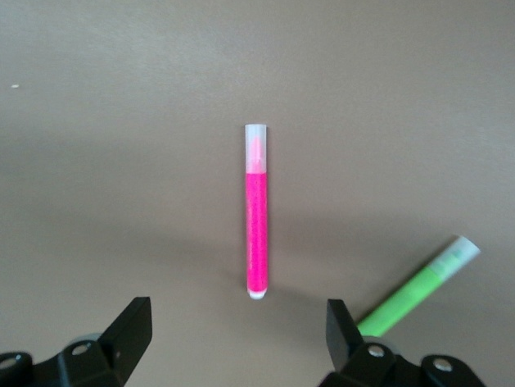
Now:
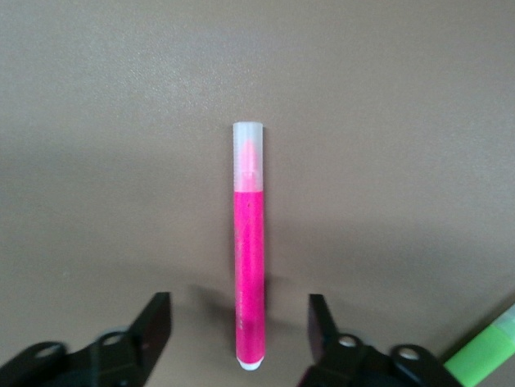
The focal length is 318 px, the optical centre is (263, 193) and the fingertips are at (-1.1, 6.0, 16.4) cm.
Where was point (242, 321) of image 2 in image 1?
[251, 264]
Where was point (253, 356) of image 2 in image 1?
[259, 287]
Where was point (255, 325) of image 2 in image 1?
[260, 267]
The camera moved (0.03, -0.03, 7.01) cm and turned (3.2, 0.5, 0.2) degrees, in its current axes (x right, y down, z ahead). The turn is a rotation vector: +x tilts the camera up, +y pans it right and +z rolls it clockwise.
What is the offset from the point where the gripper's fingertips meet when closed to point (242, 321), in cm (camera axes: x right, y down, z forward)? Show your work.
Same point in image 1: (251, 264)
Lens distortion: small
Corrected for the turn = (251, 264) rotated by (-3.2, -0.5, -0.2) degrees = (248, 283)
Parallax in y = 283 - 321 = -38 px
Pixels from centre = 283 - 193 = 90 px
Depth = (focal length * move down - pixels from centre * move ahead) / parallax = (318 * (-0.03) - 90 * 7.01) / (-38) = (-9.54 - 630.9) / (-38) = -640.44 / (-38) = 16.9 cm
Right of the camera = (x - centre x) * depth / focal length = (242 - 263) * 16.9 / 318 = -1.1 cm
Down from the camera = (y - centre y) * depth / focal length = (321 - 193) * 16.9 / 318 = 6.8 cm
From the fingertips = (right, down, depth) - fingertips = (-1.1, 6.8, 16.9) - (-1.1, 6.0, 16.4) = (0.0, 0.8, 0.5) cm
Between the fingers? yes
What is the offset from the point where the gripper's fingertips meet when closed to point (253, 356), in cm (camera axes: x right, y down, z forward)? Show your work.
Same point in image 1: (259, 287)
Lens distortion: small
Corrected for the turn = (259, 287) rotated by (-3.2, -0.5, -0.2) degrees = (256, 307)
Parallax in y = 307 - 356 = -49 px
Pixels from centre = 307 - 193 = 114 px
Depth = (focal length * move down - pixels from centre * move ahead) / parallax = (318 * (-0.03) - 114 * 7.01) / (-49) = (-9.54 - 799.14) / (-49) = -808.68 / (-49) = 16.5 cm
Right of the camera = (x - centre x) * depth / focal length = (253 - 263) * 16.5 / 318 = -0.5 cm
Down from the camera = (y - centre y) * depth / focal length = (356 - 193) * 16.5 / 318 = 8.5 cm
From the fingertips = (right, down, depth) - fingertips = (-0.5, 8.5, 16.5) - (-1.1, 6.0, 16.4) = (0.6, 2.5, 0.1) cm
Between the fingers? no
